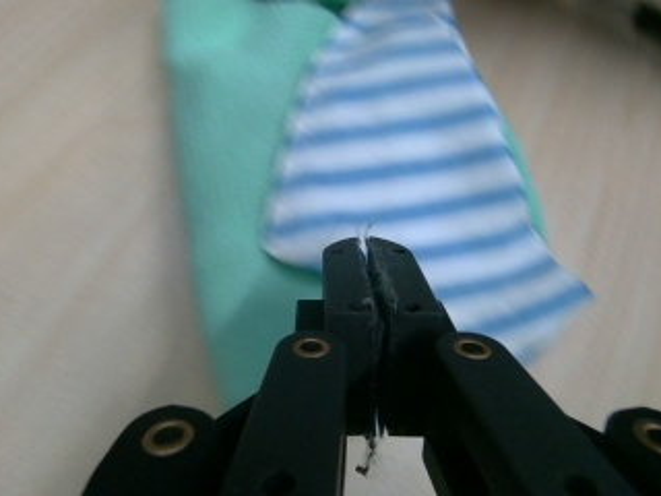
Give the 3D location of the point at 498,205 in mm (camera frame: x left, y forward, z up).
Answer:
(-65, 175, 16)

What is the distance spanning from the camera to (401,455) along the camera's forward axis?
0.448ft

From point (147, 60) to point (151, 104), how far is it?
0.068ft

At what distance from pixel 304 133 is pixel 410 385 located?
0.116 m

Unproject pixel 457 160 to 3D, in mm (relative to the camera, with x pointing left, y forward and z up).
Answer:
(-50, 178, 35)

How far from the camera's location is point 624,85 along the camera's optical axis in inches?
8.59

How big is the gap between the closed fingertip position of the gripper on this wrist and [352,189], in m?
0.059

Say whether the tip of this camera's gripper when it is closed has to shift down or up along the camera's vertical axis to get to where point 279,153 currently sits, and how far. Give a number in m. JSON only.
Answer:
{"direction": "up", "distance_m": 0.042}

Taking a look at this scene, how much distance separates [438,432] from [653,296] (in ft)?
0.502

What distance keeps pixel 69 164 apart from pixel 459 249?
0.466 feet

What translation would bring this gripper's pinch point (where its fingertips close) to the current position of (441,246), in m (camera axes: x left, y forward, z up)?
(-0.032, 0.052, 0.008)

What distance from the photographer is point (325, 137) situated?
0.171 meters

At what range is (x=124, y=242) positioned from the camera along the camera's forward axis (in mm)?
147

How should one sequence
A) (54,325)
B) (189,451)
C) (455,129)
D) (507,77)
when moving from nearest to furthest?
(189,451)
(54,325)
(455,129)
(507,77)

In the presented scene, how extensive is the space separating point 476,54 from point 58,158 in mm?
180

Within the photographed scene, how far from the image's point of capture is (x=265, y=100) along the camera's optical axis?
0.173 metres

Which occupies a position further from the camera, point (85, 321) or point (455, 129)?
point (455, 129)

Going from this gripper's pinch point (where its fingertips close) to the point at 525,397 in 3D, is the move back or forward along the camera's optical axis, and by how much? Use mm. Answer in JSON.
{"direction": "back", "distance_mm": 54}

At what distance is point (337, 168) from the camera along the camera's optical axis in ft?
0.547

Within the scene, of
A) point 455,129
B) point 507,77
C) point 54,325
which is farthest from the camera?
point 507,77

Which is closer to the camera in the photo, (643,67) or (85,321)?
(85,321)

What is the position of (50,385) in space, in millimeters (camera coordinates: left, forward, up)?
(82, 129, -40)

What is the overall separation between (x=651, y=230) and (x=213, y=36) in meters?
0.198

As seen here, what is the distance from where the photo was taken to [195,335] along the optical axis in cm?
14.1

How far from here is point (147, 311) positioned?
0.141 metres

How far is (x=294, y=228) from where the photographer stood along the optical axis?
0.489 ft

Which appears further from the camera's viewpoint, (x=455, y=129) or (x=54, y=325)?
(x=455, y=129)
